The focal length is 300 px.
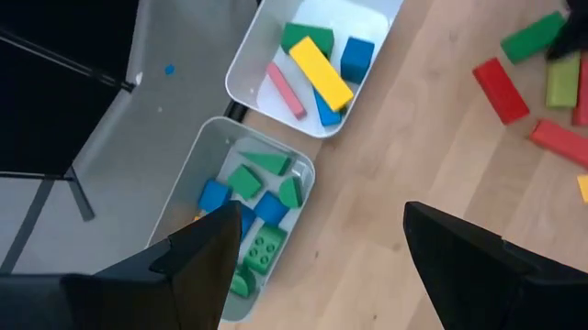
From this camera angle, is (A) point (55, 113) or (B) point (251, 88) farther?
(A) point (55, 113)

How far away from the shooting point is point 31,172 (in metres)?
1.187

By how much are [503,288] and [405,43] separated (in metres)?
0.370

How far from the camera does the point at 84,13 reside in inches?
43.18

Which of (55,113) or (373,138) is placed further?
(55,113)

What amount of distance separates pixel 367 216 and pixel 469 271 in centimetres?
29.8

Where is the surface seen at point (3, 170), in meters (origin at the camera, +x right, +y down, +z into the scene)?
(-1.090, 0.011, 1.095)

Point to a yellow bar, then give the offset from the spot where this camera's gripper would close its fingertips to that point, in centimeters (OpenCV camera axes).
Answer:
[321,74], offset (1.8, -12.4, 22.5)

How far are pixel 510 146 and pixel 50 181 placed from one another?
1.694 m

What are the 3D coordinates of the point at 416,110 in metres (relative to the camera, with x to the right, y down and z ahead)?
(0.148, -0.071, 0.365)

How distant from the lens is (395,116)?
36.8 cm

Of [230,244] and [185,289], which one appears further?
[230,244]

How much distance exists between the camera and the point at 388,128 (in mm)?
369

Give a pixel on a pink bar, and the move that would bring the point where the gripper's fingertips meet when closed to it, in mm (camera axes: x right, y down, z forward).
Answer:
(286, 90), offset (-23, -114, 254)

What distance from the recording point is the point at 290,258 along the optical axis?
14.94 inches

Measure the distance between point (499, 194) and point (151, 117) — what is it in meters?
1.322

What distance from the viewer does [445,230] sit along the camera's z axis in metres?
0.083

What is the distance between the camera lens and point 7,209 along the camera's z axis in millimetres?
1350

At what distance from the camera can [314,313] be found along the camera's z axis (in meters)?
0.370
